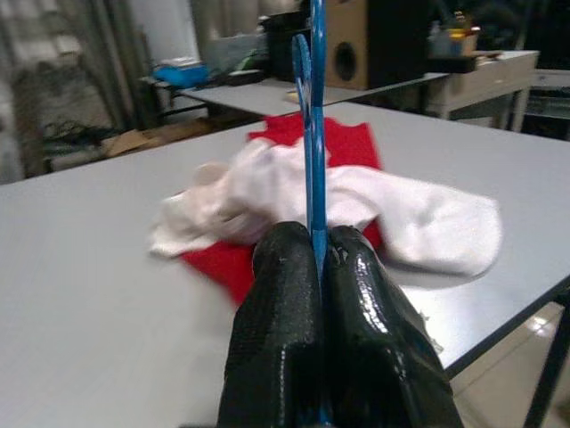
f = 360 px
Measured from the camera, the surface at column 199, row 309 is 12 in away.
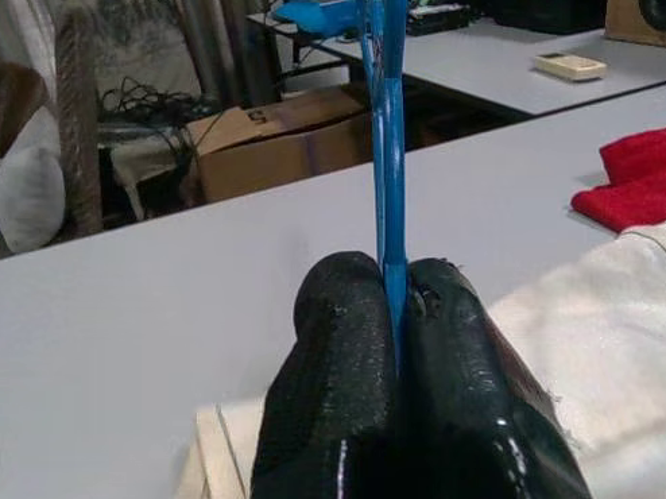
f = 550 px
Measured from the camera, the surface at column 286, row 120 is 51 in away.
